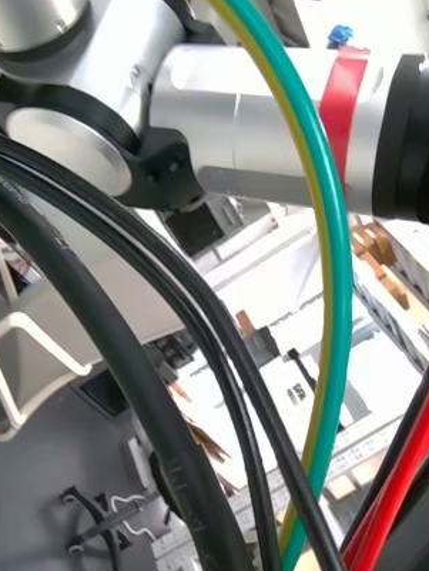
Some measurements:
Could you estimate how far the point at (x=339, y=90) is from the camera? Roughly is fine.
0.31 metres
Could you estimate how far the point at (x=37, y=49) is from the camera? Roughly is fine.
0.33 metres
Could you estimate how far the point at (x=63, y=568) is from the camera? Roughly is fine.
2.01 metres
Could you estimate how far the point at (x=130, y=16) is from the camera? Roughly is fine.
0.35 metres
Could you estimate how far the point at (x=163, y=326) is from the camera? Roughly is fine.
1.45 metres
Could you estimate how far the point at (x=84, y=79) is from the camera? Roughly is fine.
0.34 metres
